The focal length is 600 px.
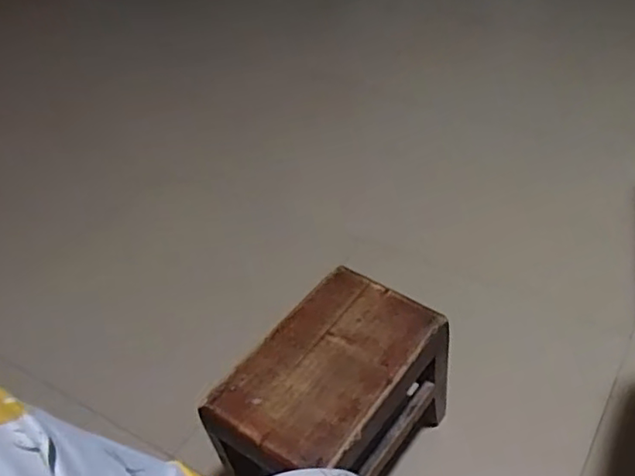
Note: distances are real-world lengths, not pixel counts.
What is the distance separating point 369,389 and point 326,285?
7.28 inches

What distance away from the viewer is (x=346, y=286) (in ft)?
2.87

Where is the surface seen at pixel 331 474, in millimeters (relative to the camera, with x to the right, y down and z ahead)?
(12, 178, 439)

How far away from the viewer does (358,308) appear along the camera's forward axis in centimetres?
85.0

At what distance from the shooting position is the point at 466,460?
96.7 cm

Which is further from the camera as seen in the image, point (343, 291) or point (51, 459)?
point (343, 291)

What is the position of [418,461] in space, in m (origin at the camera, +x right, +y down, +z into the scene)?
(0.175, 0.385, 0.984)

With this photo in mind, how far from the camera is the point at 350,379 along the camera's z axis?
0.77 meters

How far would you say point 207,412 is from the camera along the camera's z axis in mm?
761

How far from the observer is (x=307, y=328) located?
83.8 cm

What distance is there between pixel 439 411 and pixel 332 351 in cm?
30.0

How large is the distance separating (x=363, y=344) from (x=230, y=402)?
0.604ft

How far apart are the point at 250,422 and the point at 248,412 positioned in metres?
0.01

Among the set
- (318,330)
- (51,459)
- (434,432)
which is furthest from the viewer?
(434,432)

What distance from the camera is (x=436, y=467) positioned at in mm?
975

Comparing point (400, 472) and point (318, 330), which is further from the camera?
point (400, 472)

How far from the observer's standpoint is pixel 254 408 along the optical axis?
750 mm

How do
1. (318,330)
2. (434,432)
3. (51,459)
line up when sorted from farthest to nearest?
(434,432) > (318,330) > (51,459)

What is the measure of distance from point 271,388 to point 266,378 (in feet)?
0.05

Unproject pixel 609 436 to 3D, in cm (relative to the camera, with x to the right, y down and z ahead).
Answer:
(48.8, 33.4, 91.5)

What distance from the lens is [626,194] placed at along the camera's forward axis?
1453 millimetres

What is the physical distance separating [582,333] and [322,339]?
570 mm
